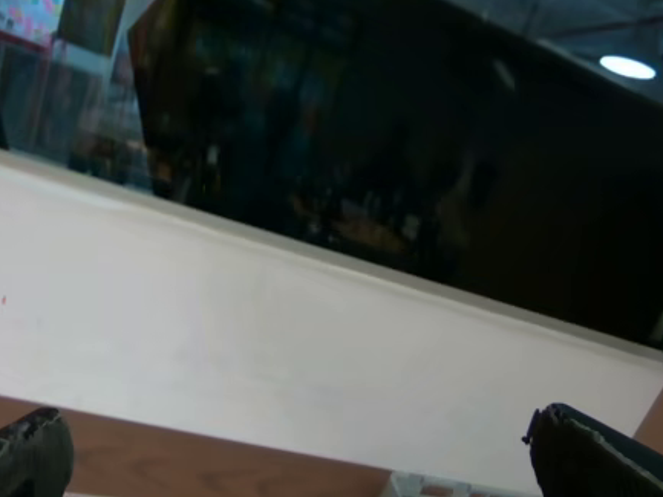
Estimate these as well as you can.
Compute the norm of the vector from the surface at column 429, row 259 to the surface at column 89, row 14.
68.3 centimeters
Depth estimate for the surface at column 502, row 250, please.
98.2 centimeters
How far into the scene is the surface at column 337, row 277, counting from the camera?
83.2 centimeters
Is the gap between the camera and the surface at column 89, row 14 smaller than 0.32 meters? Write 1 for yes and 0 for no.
0
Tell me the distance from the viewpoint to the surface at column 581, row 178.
98.1 centimeters
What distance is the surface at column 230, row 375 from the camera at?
84.2 centimeters
